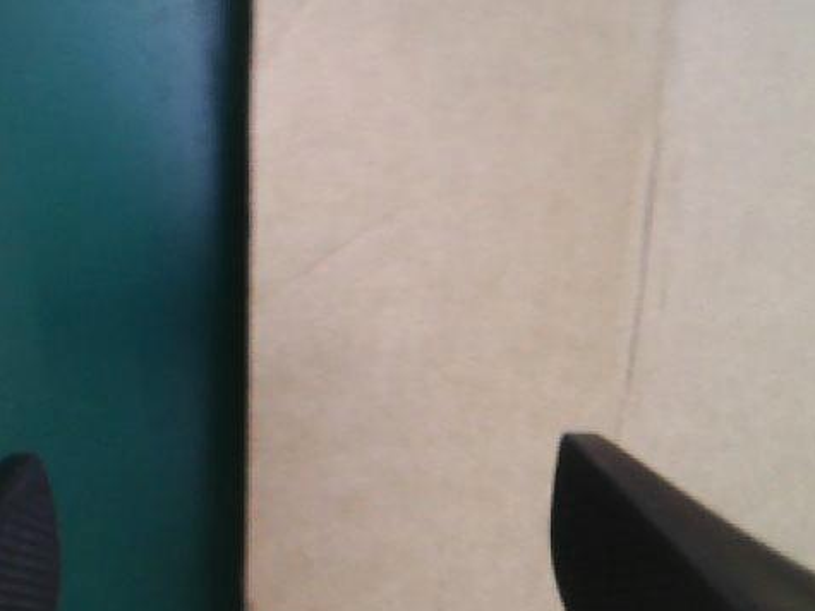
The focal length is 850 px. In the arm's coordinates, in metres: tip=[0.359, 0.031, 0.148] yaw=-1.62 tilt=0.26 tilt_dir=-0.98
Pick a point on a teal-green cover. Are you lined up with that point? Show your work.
Teal-green cover: at (0, 98)
Going straight down, the gripper lands at: (227, 352)
Offset right in the image: about -0.044 m
Offset up in the image: about 0.058 m
Image right, in the arm's axes = (cos(yaw), sin(yaw)) = (cos(-1.62), sin(-1.62)) = (-0.049, -0.999)
Image up, in the arm's axes = (-sin(yaw), cos(yaw)) = (0.999, -0.049)
Move = offset right * image right + offset up * image up = -0.044 * (-0.049, -0.999) + 0.058 * (0.999, -0.049) = (0.060, 0.041) m
Target = tip + move = (0.359, 0.031) + (0.060, 0.041) = (0.419, 0.072) m
Distance to move = sqrt(0.060^2 + 0.041^2) = 0.073 m
Lined up (within 0.02 m)? 0.073 >= 0.02, so no
